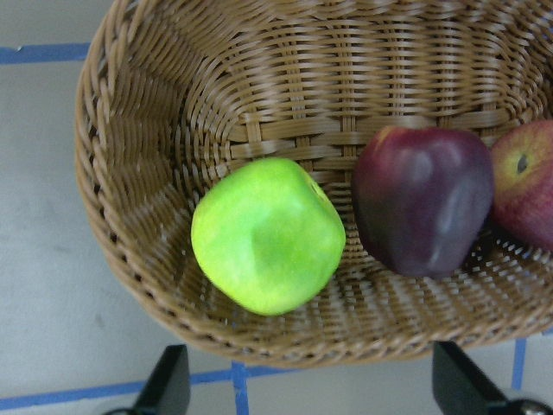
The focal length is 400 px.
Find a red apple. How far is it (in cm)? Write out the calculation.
Location: (523, 153)
Edge pixels: (521, 125), (521, 240)
Size in the image = 240 - 125 = 115 px
Physical size ~ 7.2 cm
Distance from the camera = focal length * physical size / size in the image = 400 * 7.2 / 115 = 25.0 cm
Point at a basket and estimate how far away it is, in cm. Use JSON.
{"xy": [196, 88], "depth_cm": 24.6}
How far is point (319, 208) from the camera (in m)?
0.204
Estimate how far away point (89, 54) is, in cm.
18.1
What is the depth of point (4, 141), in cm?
24.3
